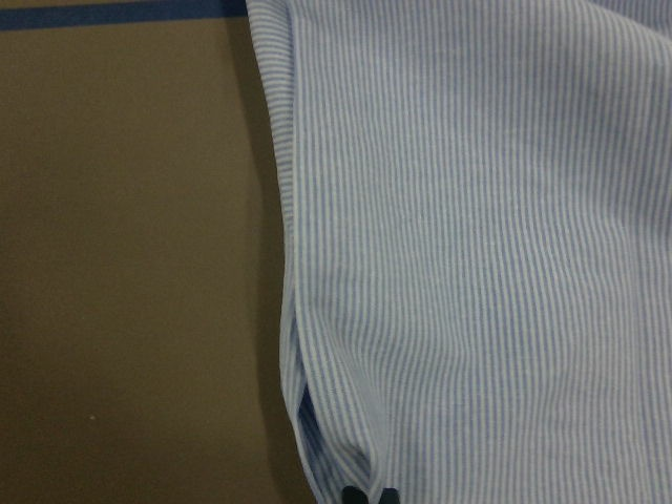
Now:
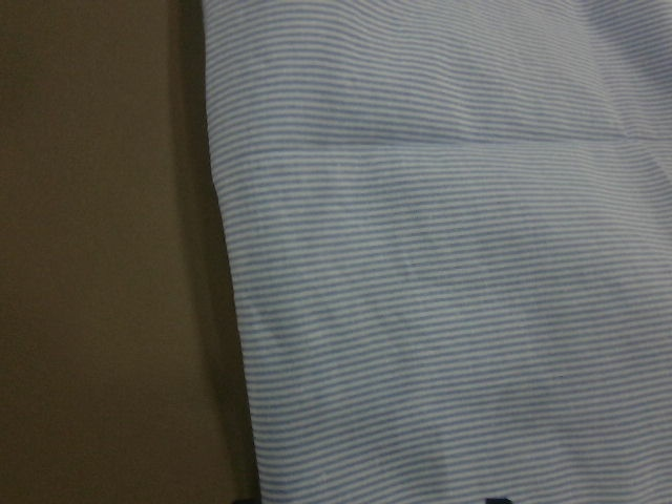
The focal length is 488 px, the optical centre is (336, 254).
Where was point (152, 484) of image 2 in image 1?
out of view
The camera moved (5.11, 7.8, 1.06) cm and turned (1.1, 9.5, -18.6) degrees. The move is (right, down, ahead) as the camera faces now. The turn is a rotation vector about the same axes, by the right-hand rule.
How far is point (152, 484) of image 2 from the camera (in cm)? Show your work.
Match in image 1: out of view, so can't triangulate
Depth by eye ~ 14.5 cm
